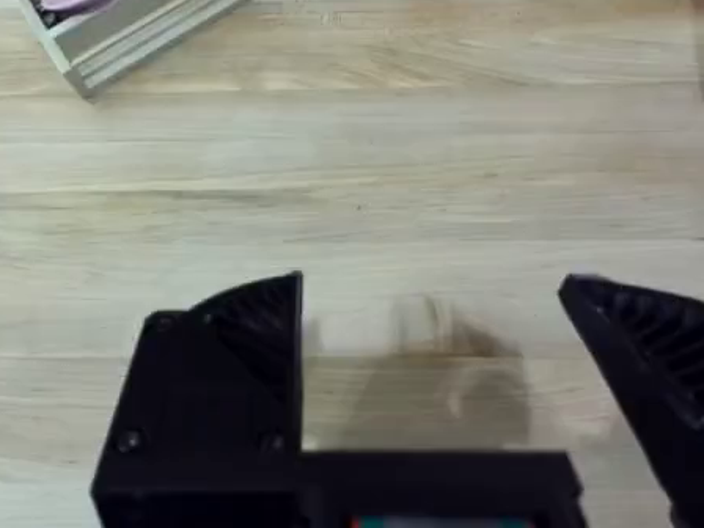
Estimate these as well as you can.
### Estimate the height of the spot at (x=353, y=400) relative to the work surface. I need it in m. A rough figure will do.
0.00 m

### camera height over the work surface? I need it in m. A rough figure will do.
0.44 m

